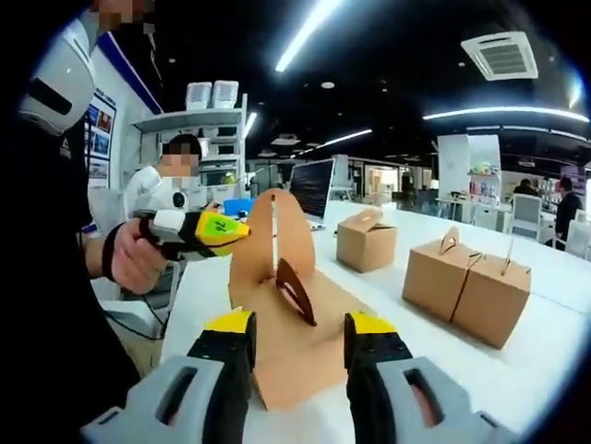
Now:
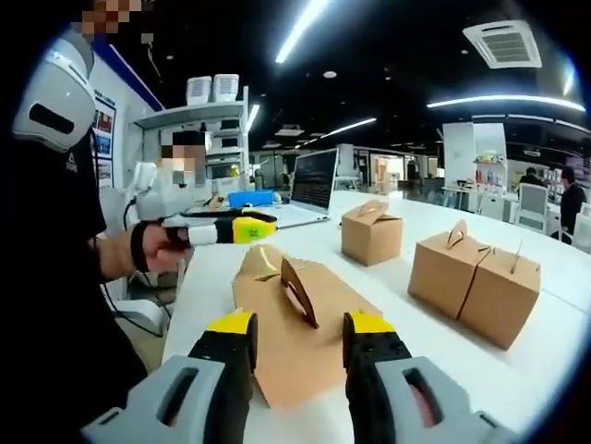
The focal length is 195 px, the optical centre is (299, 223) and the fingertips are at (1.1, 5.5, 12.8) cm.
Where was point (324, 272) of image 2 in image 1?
[320, 277]
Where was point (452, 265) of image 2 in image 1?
[445, 270]
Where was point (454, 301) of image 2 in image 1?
[447, 304]
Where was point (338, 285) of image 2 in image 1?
[334, 289]
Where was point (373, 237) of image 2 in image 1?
[368, 244]
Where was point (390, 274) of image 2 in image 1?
[384, 280]
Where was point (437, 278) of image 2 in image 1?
[430, 283]
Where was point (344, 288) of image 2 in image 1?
[341, 292]
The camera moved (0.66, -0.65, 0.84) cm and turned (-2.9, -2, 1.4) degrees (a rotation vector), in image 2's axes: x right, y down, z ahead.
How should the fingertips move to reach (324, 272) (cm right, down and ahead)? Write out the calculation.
Same point in image 1: (320, 277)
Lens distortion: small
Without the rotation = (320, 277) rotated by (2.9, 2, -1.4) degrees = (328, 266)
Parallax in y = 266 − 272 = -6 px, too small to triangulate
Estimated depth ≈ 18.4 cm
Right of the camera ≈ 2.4 cm
Down from the camera ≈ 4.8 cm
From the fingertips = (right, down, depth) − fingertips = (2.4, 4.8, 18.4) − (1.1, 5.5, 12.8) = (1.3, -0.7, 5.6) cm
Would the fingertips close on that exact spot? no
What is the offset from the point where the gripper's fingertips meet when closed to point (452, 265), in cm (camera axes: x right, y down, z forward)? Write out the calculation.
Same point in image 1: (445, 270)
Lens distortion: too large to triangulate
Estimated depth ≈ 17.9 cm
Right of the camera ≈ 18.7 cm
Down from the camera ≈ 5.2 cm
From the fingertips = (right, down, depth) − fingertips = (18.7, 5.2, 17.9) − (1.1, 5.5, 12.8) = (17.6, -0.3, 5.1) cm
Would the fingertips close on that exact spot? no
